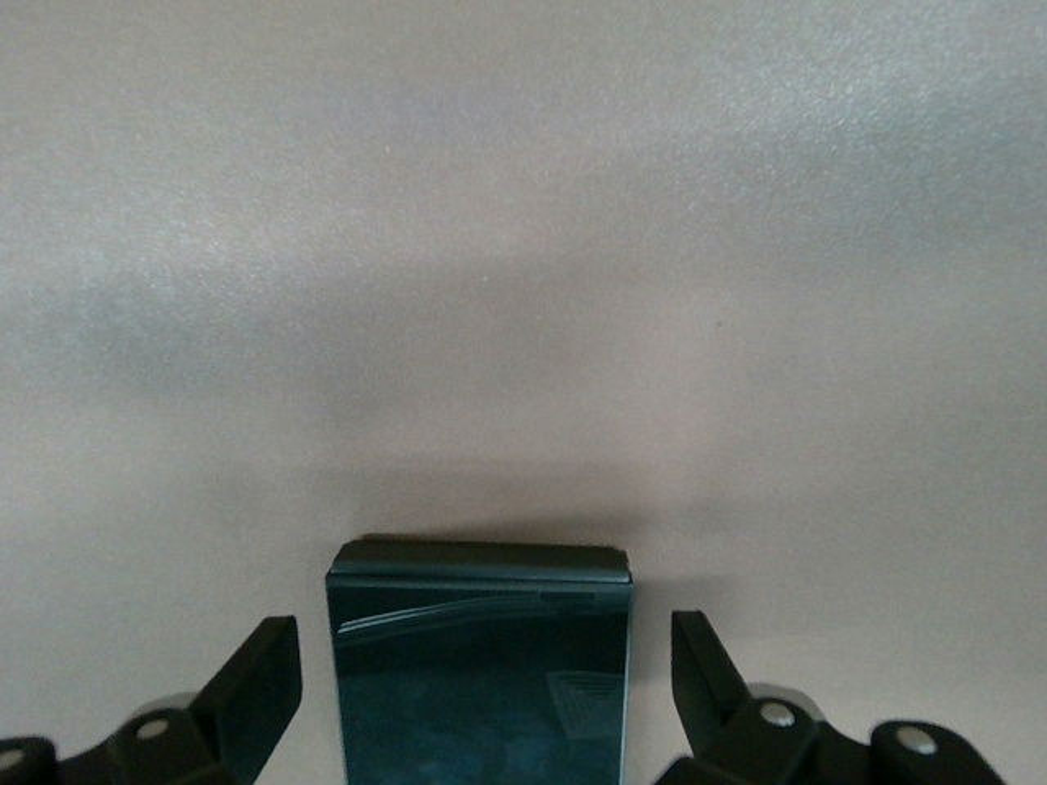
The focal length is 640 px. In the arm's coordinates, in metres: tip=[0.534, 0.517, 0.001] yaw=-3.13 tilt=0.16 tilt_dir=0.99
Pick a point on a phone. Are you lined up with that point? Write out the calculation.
Phone: pixel (480, 671)
Going straight down, the gripper lands at: (485, 625)
Gap right in the image ≈ 0.001 m
Gap up in the image ≈ -0.002 m
Image right, in the arm's axes = (cos(yaw), sin(yaw)) = (cos(-3.13), sin(-3.13)) = (-1.000, -0.012)
Image up, in the arm's axes = (-sin(yaw), cos(yaw)) = (0.012, -1.000)
Move = gap right * image right + gap up * image up = 0.001 * (-1.000, -0.012) + (-0.002) * (0.012, -1.000) = (-0.001, 0.002) m
New position = tip + move = (0.534, 0.517) + (-0.001, 0.002) = (0.533, 0.519) m
Distance to move = sqrt((-0.001)^2 + 0.002^2) = 0.002 m
Lined up (within 0.02 m)? 0.002 < 0.02, so yes
